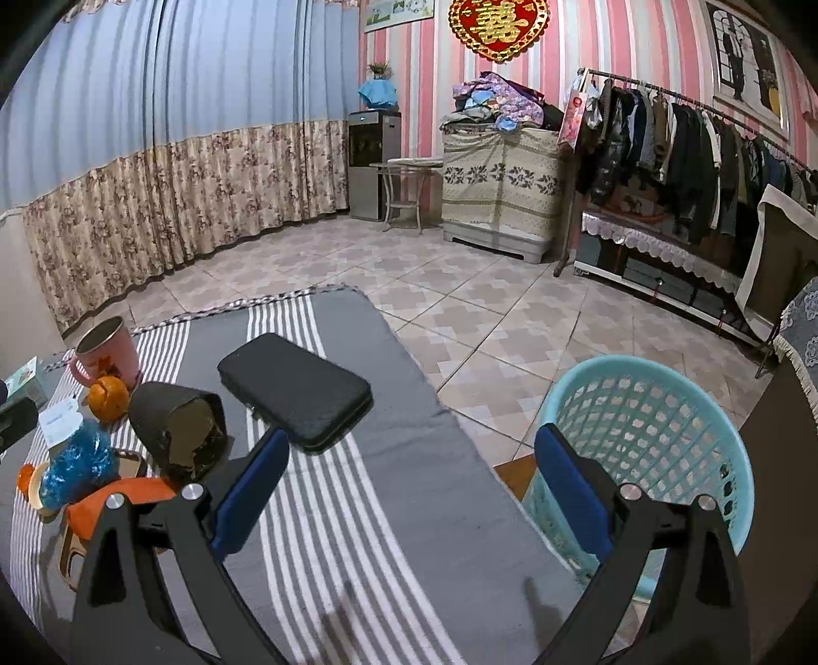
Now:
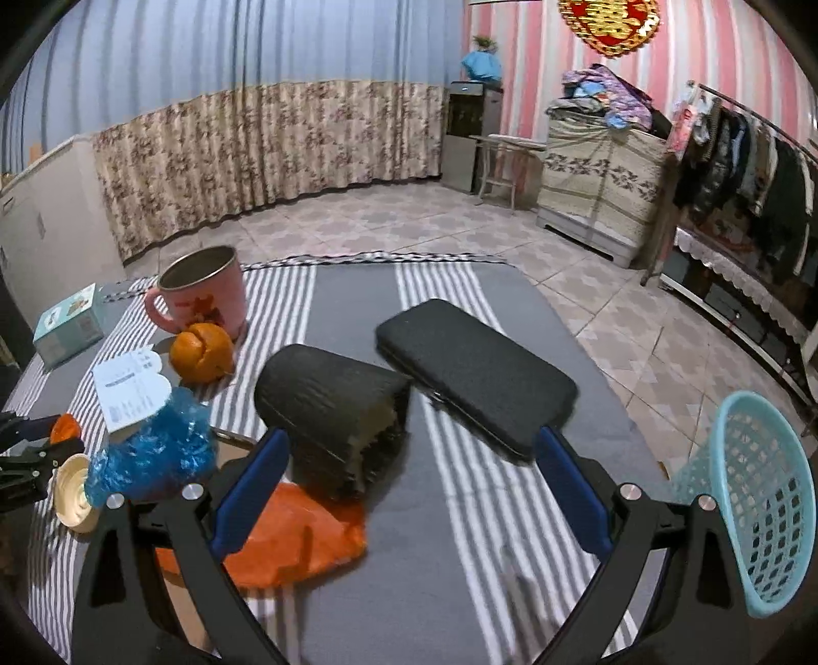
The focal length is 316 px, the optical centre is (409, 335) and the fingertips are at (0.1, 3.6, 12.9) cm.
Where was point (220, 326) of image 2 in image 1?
[118, 377]
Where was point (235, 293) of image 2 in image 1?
[126, 351]
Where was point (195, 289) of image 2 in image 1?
[98, 352]
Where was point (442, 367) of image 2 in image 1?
[257, 386]
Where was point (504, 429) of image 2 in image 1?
[294, 427]
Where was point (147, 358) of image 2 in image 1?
[70, 403]
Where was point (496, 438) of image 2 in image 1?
[291, 436]
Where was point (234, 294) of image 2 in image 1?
[125, 352]
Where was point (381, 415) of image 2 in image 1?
[200, 423]
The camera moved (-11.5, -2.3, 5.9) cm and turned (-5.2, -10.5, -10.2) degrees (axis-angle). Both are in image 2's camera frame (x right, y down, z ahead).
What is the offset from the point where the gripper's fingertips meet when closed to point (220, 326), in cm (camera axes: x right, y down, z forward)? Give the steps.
Match in image 1: (118, 377)
Lens distortion: too large to triangulate
Depth by eye: about 23.0 cm
Right of the camera: about -15.9 cm
Down from the camera: about -0.8 cm
Offset = (right, down, depth) - fingertips = (-15.9, -0.8, 23.0) - (0.1, 3.6, 12.9) = (-16.0, -4.4, 10.1) cm
If I closed now, would that point be between the fingertips? no
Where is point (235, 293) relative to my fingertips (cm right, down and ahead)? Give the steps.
Match in image 1: (126, 351)
Lens distortion: too large to triangulate
Depth by eye: about 23.5 cm
Right of the camera: about -14.7 cm
Down from the camera: about -3.5 cm
Offset = (right, down, depth) - fingertips = (-14.7, -3.5, 23.5) - (0.1, 3.6, 12.9) = (-14.8, -7.1, 10.6) cm
If I closed now, would that point be between the fingertips? no
